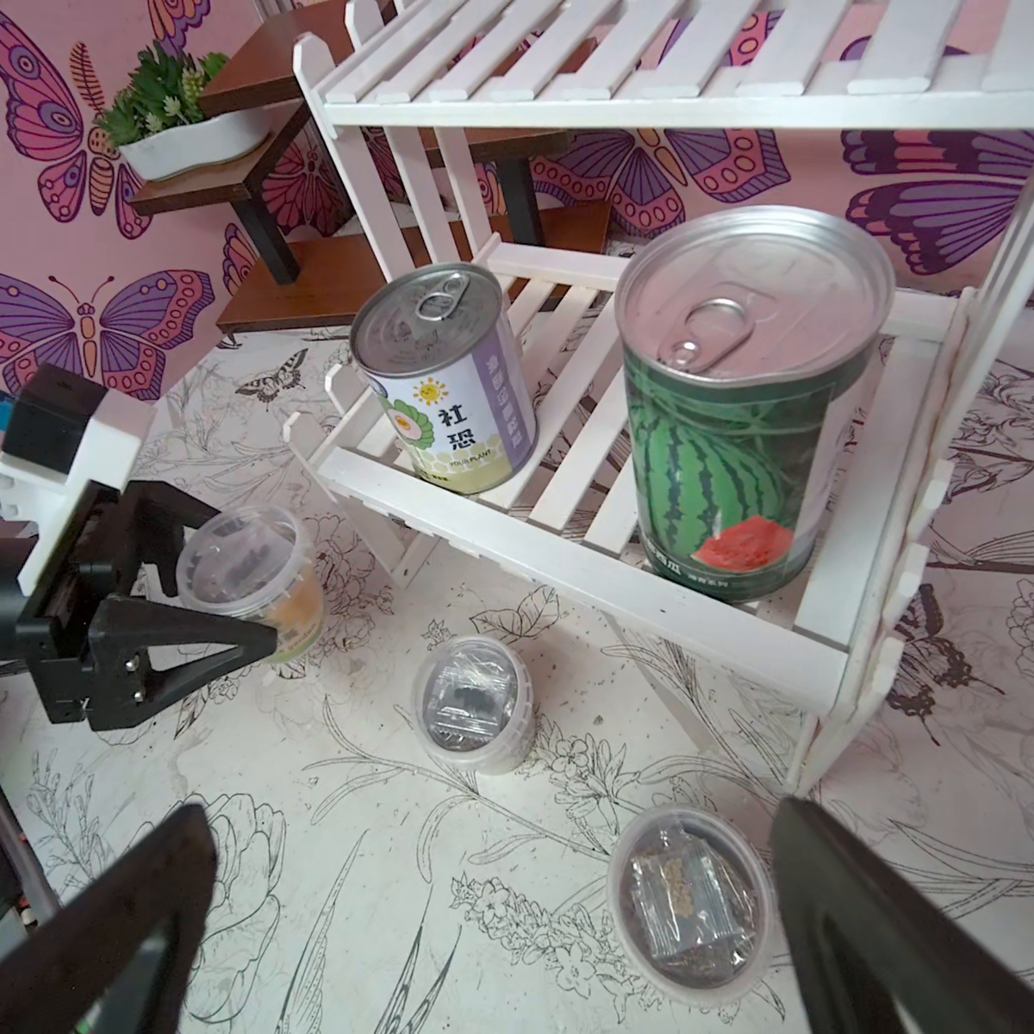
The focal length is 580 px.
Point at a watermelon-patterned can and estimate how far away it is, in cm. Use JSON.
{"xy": [753, 303], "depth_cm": 17.2}
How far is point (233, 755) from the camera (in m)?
0.415
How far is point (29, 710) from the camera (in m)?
0.489
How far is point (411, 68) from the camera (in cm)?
25.9
